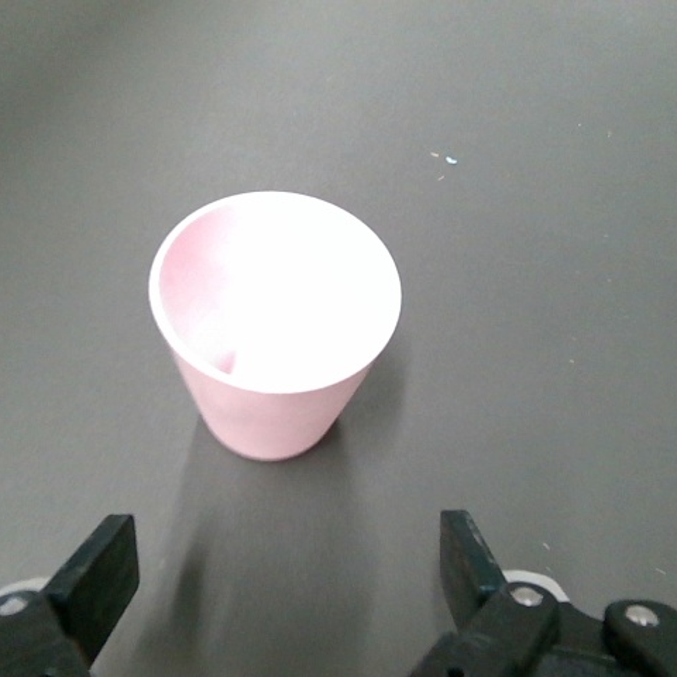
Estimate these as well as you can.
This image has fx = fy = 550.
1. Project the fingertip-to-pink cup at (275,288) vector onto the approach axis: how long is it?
About 2.0 inches along the axis.
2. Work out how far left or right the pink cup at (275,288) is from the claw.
About 0.4 inches to the left, I think.
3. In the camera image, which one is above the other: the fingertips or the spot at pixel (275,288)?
In the camera image, the spot at pixel (275,288) is above the fingertips.
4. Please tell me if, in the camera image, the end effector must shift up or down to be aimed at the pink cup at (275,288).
Up, toward the pink cup at (275,288).
